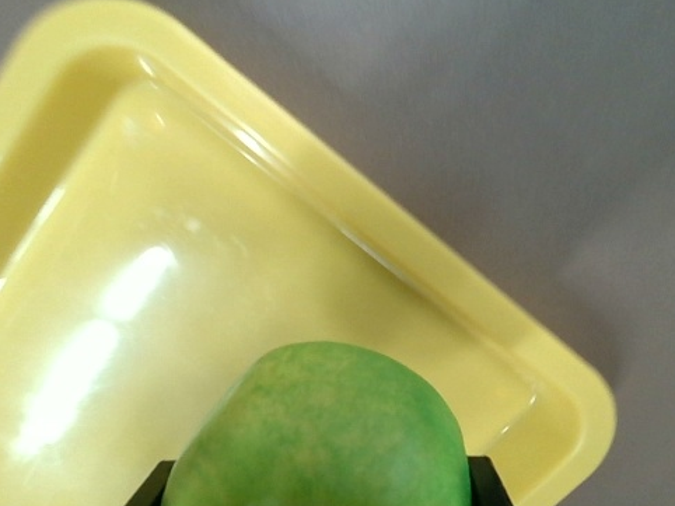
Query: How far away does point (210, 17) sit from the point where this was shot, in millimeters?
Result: It's roughly 194 millimeters from the lens.
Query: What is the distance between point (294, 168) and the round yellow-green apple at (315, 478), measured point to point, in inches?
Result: Around 3.9 inches.
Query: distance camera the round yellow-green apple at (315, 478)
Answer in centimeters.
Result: Its depth is about 11.1 centimeters.
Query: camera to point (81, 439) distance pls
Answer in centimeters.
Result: The camera is 24.1 centimeters from point (81, 439).
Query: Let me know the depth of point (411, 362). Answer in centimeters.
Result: It's about 22.7 centimeters away.
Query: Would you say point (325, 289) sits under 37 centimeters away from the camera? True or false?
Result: True
